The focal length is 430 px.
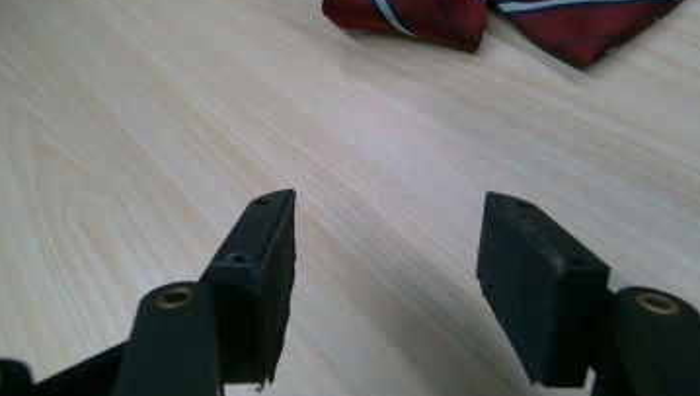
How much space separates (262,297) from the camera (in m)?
0.070

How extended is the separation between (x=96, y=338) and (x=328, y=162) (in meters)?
0.105

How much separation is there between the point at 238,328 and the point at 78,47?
0.780 feet

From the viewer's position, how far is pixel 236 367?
7.3cm

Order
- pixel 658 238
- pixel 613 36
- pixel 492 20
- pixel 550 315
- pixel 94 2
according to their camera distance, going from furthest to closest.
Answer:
pixel 94 2 > pixel 492 20 > pixel 613 36 > pixel 658 238 > pixel 550 315

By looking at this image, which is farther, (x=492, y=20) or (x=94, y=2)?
(x=94, y=2)

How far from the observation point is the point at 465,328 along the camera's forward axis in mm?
124

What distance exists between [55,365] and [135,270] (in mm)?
41

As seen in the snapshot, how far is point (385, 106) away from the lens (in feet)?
0.545

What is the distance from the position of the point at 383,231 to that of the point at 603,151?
7.6 cm

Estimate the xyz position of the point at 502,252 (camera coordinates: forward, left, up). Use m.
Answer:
(0.086, -0.031, -0.011)

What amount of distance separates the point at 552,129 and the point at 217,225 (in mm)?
125

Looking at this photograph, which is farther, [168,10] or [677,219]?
[168,10]

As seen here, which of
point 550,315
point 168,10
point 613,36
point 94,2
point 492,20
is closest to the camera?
point 550,315

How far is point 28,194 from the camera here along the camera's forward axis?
19.2 cm

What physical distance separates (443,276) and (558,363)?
6.1 centimetres

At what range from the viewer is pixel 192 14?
223 mm

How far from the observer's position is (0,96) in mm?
232

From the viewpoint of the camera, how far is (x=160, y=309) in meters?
0.063

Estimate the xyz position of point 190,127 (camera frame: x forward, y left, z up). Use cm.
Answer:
(18.6, 7.1, 3.1)

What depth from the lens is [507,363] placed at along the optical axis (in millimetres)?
118

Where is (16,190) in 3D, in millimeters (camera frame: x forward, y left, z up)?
(195, 156, 4)

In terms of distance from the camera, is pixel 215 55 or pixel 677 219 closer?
pixel 677 219
